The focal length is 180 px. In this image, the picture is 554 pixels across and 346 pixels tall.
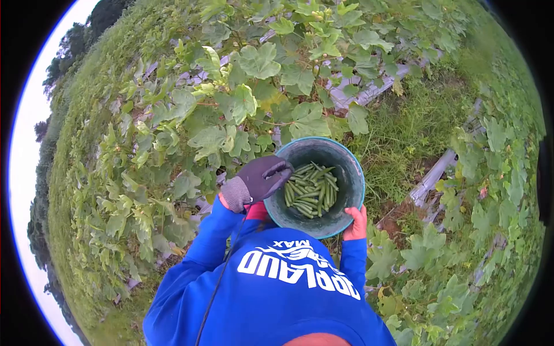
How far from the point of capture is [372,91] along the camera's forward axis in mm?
1152

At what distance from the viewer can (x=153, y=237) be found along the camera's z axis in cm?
69.7

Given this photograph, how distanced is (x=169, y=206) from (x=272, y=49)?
0.573 metres

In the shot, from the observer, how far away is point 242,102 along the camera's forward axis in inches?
15.77

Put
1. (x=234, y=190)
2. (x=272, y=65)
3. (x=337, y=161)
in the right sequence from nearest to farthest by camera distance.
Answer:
(x=234, y=190), (x=272, y=65), (x=337, y=161)

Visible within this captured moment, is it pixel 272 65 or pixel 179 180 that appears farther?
pixel 179 180

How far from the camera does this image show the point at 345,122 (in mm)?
740

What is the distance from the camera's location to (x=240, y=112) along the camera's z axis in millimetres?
396

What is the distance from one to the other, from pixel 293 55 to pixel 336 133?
41.9 centimetres

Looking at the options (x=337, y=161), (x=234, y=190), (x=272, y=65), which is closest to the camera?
(x=234, y=190)

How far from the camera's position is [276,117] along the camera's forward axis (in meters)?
0.745

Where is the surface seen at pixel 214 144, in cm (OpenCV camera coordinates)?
(-18.7, -10.3, 46.5)

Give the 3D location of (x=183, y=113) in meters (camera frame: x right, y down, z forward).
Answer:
(-0.295, -0.204, 0.449)

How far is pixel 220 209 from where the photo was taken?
1.080ft

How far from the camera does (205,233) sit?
33.2 cm

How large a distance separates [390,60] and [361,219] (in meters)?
1.120

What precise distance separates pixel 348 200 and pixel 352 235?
0.169 meters

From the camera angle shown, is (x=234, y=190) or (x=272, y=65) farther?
(x=272, y=65)

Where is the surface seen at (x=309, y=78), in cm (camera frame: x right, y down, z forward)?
(9.5, -34.3, 51.6)

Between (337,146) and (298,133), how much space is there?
158mm

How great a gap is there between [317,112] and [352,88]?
27.1 centimetres

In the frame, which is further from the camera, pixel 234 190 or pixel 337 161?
pixel 337 161

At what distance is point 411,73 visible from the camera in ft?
2.520
